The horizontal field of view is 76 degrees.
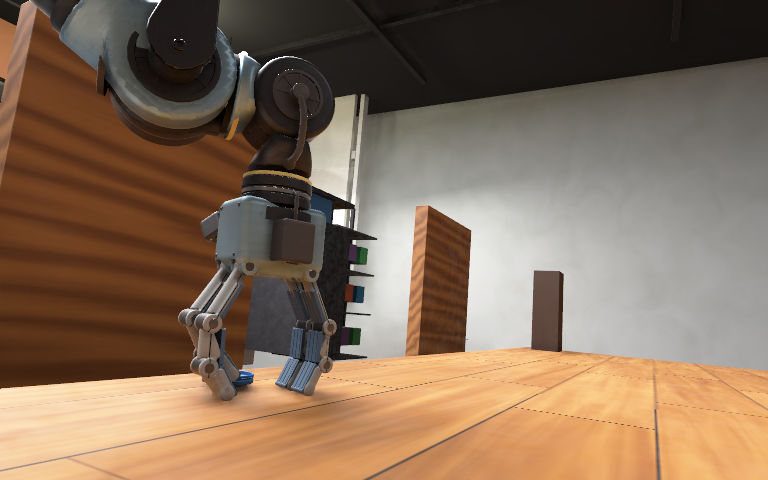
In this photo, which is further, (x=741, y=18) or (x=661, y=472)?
(x=741, y=18)

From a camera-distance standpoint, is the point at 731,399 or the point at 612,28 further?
the point at 612,28

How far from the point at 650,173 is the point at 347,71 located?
307.1 centimetres

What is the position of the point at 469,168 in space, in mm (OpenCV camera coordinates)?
(927, -775, 5307)

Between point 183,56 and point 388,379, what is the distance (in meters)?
0.414

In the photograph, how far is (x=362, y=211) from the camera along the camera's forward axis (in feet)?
19.253

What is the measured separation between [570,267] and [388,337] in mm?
2056

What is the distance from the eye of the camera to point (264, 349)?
111.11 inches

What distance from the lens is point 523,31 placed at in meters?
4.102

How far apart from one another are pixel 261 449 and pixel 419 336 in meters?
1.431

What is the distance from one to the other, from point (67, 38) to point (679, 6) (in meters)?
4.224

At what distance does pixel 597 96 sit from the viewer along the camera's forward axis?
4796 mm

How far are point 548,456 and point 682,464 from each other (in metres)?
0.086

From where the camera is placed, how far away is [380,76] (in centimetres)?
507.3

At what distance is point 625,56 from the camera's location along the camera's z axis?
4.349 m

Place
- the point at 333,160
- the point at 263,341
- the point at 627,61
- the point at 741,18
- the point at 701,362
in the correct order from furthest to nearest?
the point at 333,160, the point at 627,61, the point at 701,362, the point at 741,18, the point at 263,341

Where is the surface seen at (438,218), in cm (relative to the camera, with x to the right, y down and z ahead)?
(20.2, -8.0, 181.5)

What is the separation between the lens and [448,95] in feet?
17.643

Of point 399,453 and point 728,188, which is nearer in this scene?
point 399,453

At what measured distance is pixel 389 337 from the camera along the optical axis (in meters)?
5.412

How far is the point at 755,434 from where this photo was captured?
426 millimetres

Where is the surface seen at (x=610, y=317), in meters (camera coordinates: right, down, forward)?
(2.039, 0.698, 4.406)

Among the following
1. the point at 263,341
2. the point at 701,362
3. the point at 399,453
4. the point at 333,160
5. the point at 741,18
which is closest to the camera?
the point at 399,453
